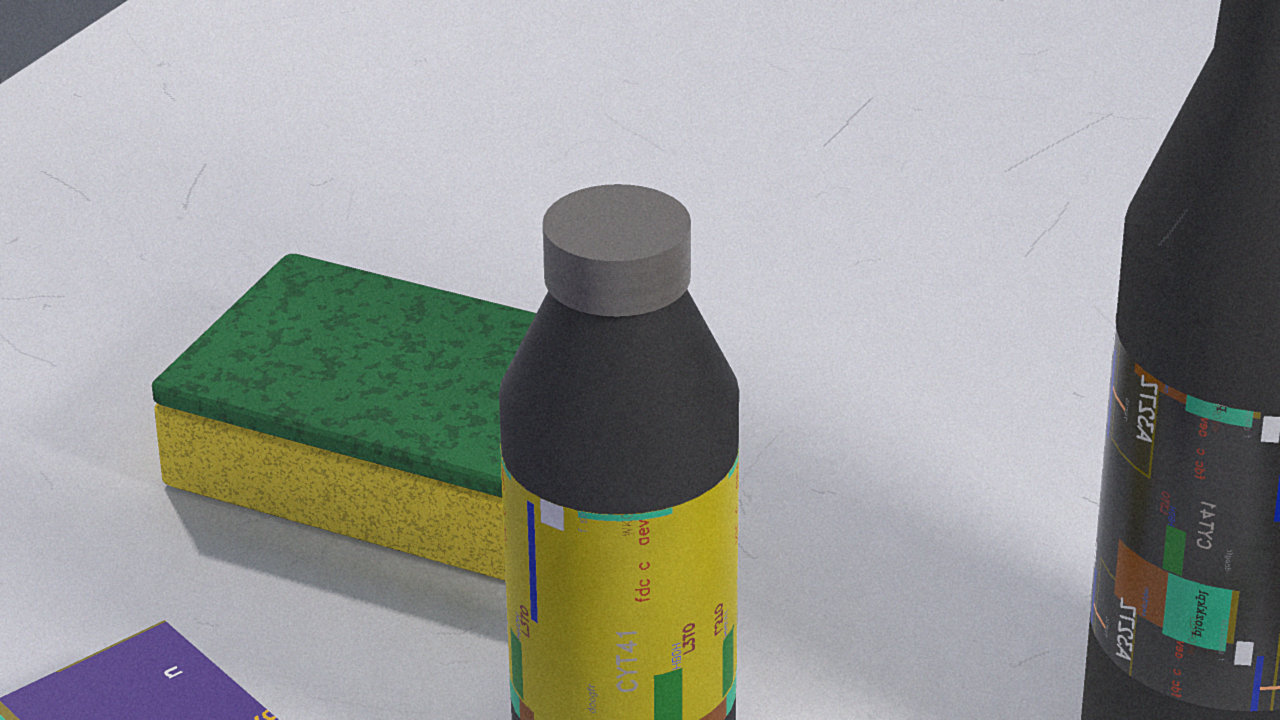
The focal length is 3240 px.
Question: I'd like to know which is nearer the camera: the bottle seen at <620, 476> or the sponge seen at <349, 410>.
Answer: the bottle

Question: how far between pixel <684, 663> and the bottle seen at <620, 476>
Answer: 54 millimetres

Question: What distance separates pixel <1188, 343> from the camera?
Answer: 631 millimetres

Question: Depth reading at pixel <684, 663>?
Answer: 690 millimetres

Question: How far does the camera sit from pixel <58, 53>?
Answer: 1002 millimetres

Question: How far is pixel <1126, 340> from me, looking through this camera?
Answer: 650 millimetres

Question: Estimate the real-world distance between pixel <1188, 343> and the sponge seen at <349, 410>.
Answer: 233 millimetres

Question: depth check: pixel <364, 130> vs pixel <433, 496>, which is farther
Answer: pixel <364, 130>

